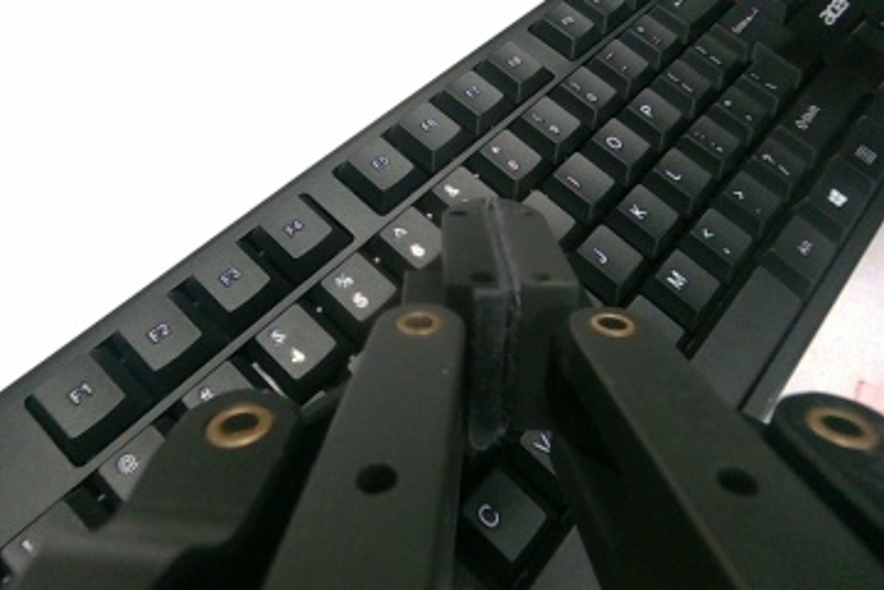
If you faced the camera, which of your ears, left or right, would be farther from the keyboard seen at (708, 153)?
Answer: right
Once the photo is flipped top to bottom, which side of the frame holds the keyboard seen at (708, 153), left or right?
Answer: right
